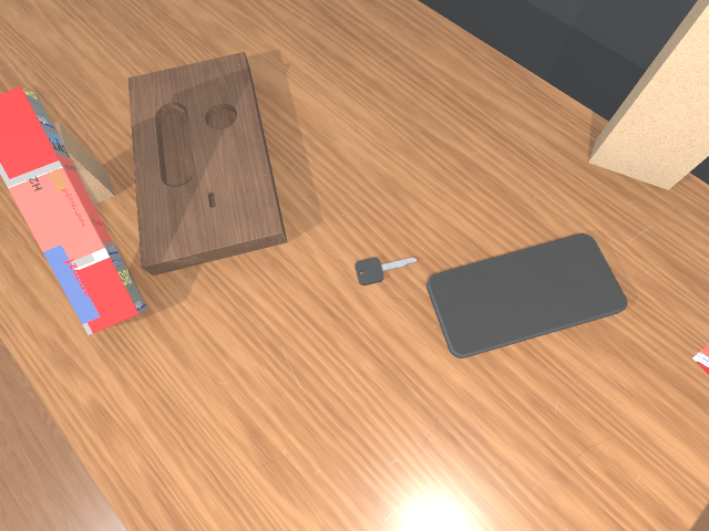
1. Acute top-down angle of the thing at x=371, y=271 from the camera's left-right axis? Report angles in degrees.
Around 13 deg
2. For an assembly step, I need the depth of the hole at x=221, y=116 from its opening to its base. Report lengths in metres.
Around 0.009 m
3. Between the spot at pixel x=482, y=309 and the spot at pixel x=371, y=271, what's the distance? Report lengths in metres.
Around 0.096 m
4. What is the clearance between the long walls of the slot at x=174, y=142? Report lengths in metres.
Around 0.032 m
